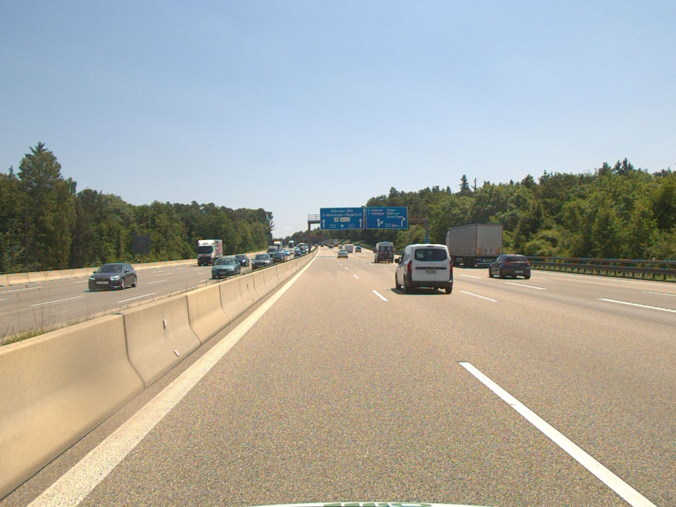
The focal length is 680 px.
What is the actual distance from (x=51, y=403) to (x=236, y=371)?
11.9ft

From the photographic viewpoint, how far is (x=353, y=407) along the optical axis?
6.81 meters

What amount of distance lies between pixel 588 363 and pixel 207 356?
17.8 feet

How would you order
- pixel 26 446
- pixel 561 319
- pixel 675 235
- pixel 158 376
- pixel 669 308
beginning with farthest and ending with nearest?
1. pixel 675 235
2. pixel 669 308
3. pixel 561 319
4. pixel 158 376
5. pixel 26 446

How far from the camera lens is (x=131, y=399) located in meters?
6.94

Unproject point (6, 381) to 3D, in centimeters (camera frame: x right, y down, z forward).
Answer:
(-227, 83, 468)

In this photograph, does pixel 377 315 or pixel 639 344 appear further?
pixel 377 315

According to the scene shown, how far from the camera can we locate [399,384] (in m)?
8.05

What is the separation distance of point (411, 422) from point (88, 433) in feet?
9.17

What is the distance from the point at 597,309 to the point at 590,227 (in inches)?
1850

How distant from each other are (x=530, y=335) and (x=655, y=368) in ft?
11.8

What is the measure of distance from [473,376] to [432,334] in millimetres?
4307

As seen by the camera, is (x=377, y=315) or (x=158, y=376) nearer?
(x=158, y=376)

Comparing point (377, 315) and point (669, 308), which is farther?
point (669, 308)

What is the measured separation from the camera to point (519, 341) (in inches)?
467

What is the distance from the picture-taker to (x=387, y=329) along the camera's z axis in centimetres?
1368

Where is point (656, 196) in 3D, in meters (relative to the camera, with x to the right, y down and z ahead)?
(27.22, -4.61, 58.20)

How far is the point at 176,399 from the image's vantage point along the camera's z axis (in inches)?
280

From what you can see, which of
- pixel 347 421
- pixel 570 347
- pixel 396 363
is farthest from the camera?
pixel 570 347

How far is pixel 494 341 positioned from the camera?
11793 millimetres

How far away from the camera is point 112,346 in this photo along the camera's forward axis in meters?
6.98

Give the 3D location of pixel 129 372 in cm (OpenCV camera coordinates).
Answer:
(-221, 120, 726)

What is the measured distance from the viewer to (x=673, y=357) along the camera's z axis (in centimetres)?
998
